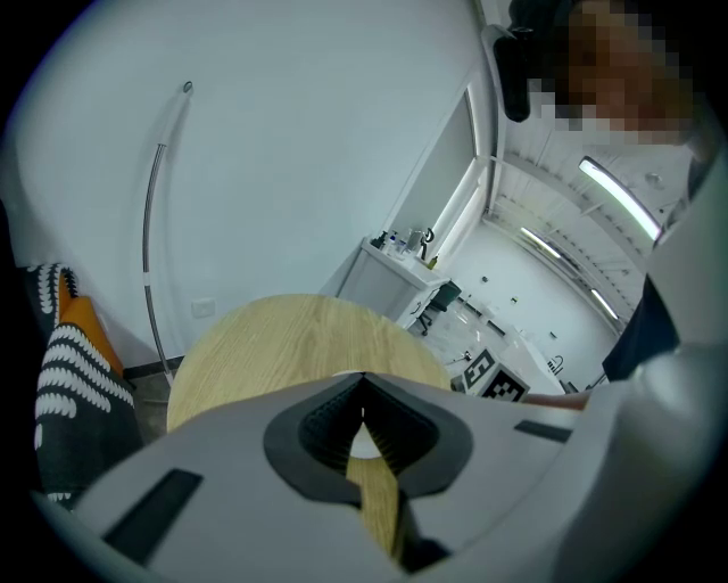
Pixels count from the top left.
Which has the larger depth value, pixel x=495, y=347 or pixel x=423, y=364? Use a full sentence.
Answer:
Given pixel x=495, y=347 and pixel x=423, y=364, the farther one from the lens is pixel x=495, y=347.
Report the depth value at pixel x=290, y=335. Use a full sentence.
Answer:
Along the camera's viewing axis, pixel x=290, y=335 is 33 cm out.
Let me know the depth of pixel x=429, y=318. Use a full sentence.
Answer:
The image puts pixel x=429, y=318 at a depth of 231 cm.
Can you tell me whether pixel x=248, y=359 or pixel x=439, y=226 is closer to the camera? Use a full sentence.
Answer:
Of pixel x=248, y=359 and pixel x=439, y=226, nearest the camera position is pixel x=248, y=359.
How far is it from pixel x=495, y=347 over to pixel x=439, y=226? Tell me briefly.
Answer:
Straight-line distance, pixel x=495, y=347 to pixel x=439, y=226: 283 cm.
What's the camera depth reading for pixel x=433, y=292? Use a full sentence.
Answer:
The camera is separated from pixel x=433, y=292 by 147 cm.
